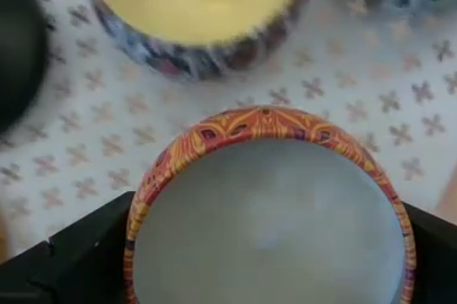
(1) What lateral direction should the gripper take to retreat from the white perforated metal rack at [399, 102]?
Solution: Left.
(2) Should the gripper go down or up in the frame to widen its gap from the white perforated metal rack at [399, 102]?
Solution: Down.
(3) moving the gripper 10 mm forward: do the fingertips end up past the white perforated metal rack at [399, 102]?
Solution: No.
